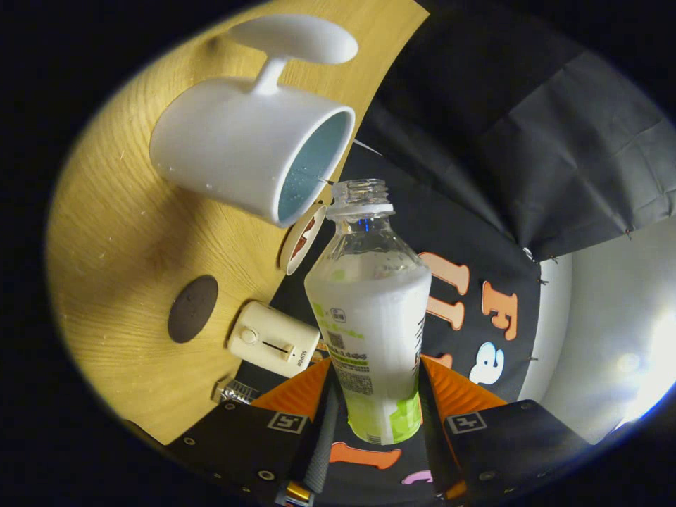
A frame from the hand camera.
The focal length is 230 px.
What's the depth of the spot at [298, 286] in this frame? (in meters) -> Depth: 0.686 m.
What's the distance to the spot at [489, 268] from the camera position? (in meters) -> 0.948 m or so.
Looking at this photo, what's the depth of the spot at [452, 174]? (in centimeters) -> The depth is 89.6 cm.
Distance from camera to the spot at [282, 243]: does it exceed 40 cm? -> yes
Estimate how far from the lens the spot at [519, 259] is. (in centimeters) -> Depth: 107.2 cm.
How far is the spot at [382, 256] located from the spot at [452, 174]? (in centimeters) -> 102.9 cm
